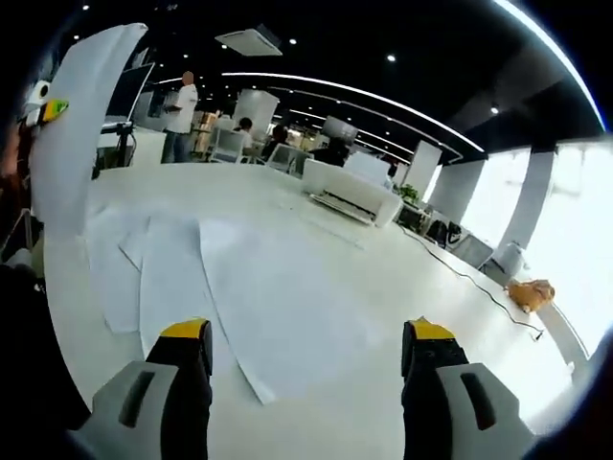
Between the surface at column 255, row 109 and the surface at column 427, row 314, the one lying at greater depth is the surface at column 255, row 109.
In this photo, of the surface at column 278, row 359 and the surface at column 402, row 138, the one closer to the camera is the surface at column 278, row 359.
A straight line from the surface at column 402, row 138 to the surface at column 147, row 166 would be six hundred thirteen centimetres long.
